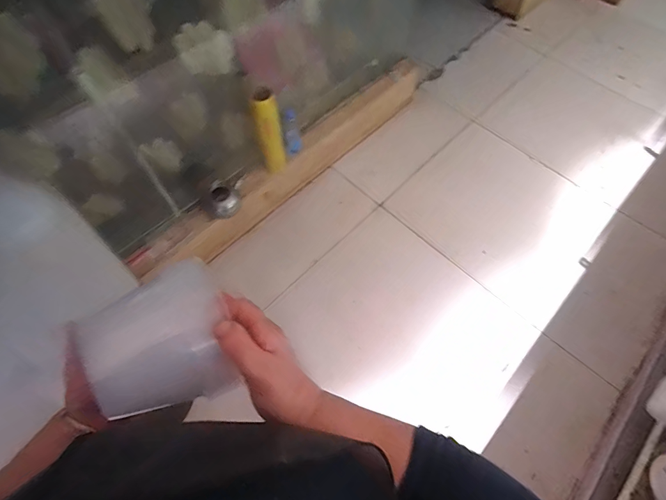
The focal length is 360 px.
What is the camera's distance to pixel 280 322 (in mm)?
1455

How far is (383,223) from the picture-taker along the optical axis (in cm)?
165.4

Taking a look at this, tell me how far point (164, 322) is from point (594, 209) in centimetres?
195.0

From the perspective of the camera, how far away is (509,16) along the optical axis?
2285mm

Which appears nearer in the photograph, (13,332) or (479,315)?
(13,332)

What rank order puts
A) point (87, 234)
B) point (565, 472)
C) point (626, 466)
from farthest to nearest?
point (565, 472) → point (626, 466) → point (87, 234)

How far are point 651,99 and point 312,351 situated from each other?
2.229m

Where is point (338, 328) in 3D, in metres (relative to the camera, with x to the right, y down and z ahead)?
(0.023, 0.332, 1.515)

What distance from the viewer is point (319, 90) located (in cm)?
168.3

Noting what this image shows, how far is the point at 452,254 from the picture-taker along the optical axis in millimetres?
1609

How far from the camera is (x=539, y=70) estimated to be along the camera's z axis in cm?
210.9

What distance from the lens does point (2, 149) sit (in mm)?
827

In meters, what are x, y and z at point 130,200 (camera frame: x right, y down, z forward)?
(-0.725, -0.177, 1.289)

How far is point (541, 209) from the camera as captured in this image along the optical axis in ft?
5.703

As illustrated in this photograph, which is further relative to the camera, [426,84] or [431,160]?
[426,84]

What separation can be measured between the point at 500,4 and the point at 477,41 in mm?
311

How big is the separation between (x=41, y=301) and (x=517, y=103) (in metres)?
2.281

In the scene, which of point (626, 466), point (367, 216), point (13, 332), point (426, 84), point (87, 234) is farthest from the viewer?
point (426, 84)

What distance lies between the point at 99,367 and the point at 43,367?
1.629ft

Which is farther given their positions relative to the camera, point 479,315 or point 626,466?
point 479,315

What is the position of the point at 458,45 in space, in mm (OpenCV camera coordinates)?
(761, -1242, 2182)

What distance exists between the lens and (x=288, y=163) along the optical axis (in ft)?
5.055

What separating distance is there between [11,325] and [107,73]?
72.5 cm
